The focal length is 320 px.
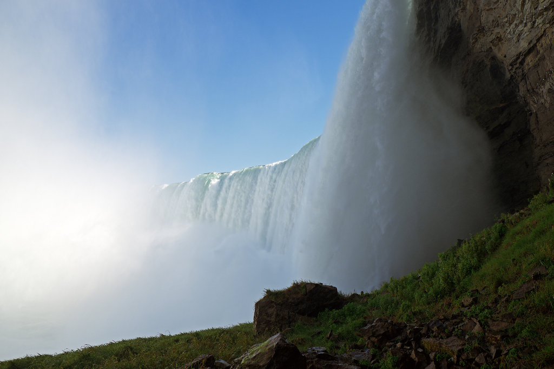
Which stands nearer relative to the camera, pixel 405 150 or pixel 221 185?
pixel 405 150

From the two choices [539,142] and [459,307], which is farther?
[539,142]

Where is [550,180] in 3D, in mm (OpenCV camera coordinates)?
(7566, -112, 8828)

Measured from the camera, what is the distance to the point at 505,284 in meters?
5.88

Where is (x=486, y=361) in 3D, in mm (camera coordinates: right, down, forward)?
(2841, 2408, 4336)

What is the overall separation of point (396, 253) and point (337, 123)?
856 cm

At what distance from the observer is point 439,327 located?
5656 millimetres

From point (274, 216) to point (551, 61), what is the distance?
22970mm

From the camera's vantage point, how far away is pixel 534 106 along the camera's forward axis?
11.3 metres

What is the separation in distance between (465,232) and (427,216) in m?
1.74

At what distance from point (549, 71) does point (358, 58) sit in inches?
422

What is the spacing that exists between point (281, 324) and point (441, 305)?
16.0 feet

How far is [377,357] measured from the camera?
5.63 meters

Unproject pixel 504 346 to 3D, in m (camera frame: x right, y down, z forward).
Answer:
(3.15, 2.24, 4.42)

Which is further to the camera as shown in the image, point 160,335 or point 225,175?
point 225,175

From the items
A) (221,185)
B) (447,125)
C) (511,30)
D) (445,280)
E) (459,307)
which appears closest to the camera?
(459,307)

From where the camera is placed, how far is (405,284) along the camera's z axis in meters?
9.94

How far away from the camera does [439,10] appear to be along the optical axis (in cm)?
1538

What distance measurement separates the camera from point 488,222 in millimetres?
14547

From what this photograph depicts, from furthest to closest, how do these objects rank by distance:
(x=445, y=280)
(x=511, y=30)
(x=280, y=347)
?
(x=511, y=30) → (x=445, y=280) → (x=280, y=347)

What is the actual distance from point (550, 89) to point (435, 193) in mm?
6667

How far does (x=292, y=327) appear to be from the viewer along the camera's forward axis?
962 centimetres

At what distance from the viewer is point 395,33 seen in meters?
17.8
